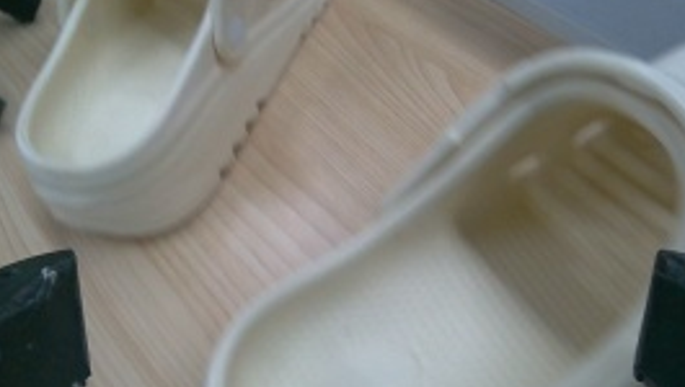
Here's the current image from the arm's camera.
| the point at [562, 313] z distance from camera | 22.3 centimetres |
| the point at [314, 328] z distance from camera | 22.9 centimetres |
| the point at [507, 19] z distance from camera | 33.0 centimetres |
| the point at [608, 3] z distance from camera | 31.7 centimetres |
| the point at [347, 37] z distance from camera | 33.6 centimetres |
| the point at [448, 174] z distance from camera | 25.3 centimetres |
